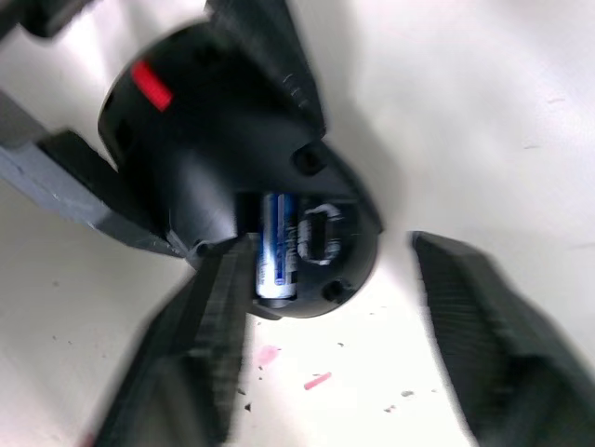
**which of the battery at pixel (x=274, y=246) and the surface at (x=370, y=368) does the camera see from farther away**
The surface at (x=370, y=368) is further.

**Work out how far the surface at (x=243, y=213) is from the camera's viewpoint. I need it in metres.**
I'd estimate 0.111 m.

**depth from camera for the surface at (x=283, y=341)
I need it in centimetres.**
The camera is 13.9 cm from the surface at (x=283, y=341).

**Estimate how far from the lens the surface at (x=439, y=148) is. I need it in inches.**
It's about 5.0 in away.

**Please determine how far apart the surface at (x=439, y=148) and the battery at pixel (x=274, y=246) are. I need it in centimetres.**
Around 6.8 cm.

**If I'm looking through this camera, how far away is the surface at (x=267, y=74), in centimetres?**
About 10.8 cm.

